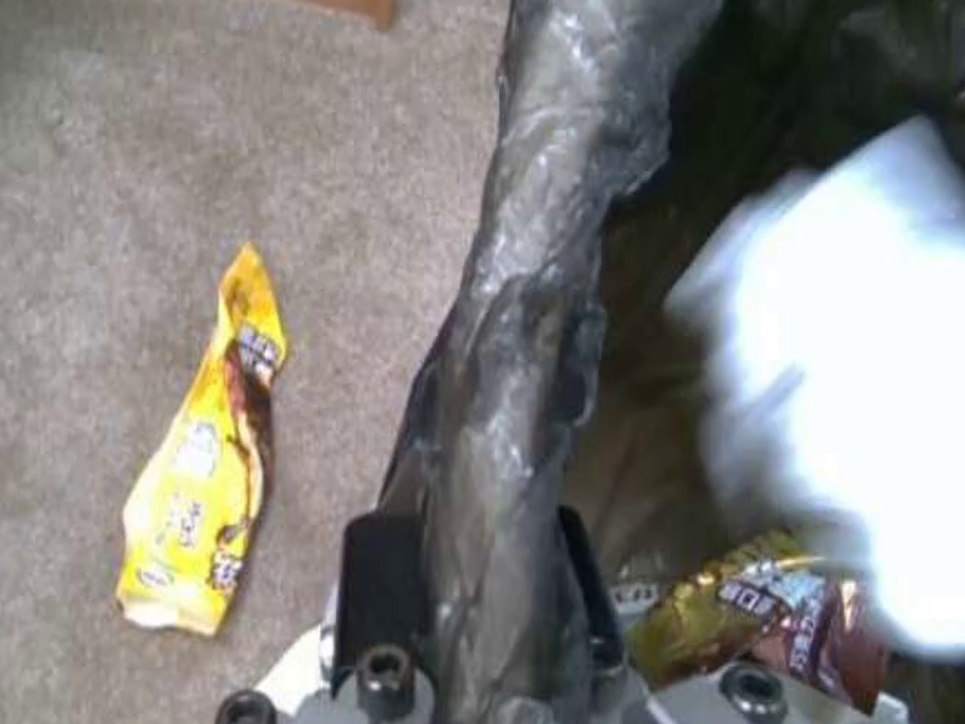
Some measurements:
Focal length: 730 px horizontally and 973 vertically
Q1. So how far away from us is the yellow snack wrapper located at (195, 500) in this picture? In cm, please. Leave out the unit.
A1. 45.0

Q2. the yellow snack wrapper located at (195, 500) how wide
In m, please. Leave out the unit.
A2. 0.068

